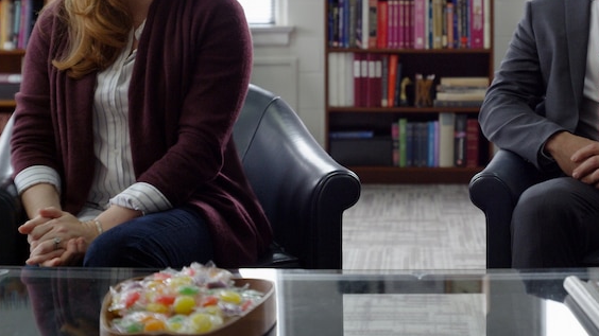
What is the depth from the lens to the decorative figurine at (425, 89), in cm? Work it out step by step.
Edges: (424, 75), (424, 107)
Physical size across the view ≈ 18.7 cm
Size in pixels = 107 - 75 = 32 px
Focal length ≈ 870 px
Depth = focal length · physical size / size in pixels = 870 · 18.7 / 32 = 508.4 cm
